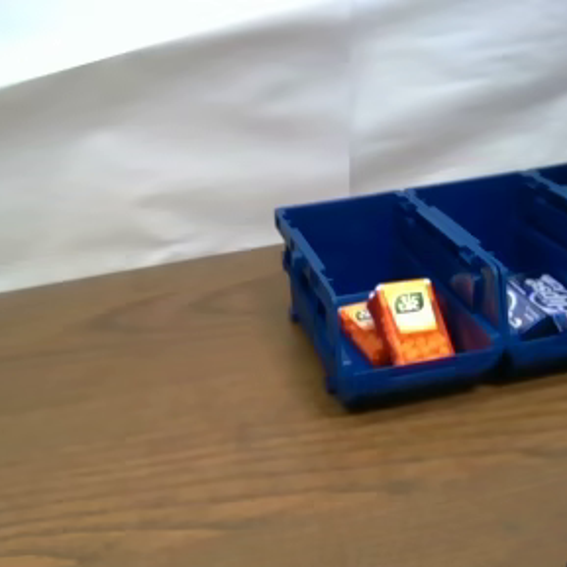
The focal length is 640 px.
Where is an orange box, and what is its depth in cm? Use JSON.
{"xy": [405, 310], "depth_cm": 39.5}
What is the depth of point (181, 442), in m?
0.390
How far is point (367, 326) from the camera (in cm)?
41.7
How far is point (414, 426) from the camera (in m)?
0.375
